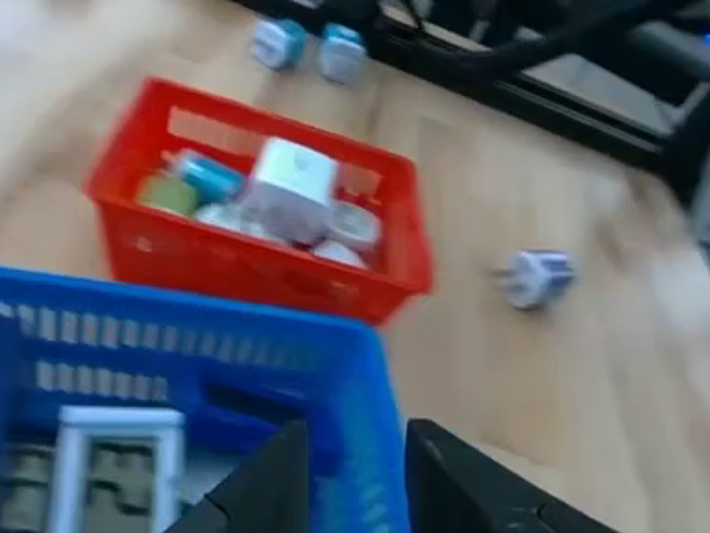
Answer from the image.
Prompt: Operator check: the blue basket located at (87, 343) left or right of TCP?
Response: Left.

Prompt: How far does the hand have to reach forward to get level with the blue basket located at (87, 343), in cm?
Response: It's 10.4 cm.

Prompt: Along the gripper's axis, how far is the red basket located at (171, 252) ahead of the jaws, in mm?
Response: 157 mm forward.

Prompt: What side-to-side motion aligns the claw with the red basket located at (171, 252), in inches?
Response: Looks like 2.7 in to the left.

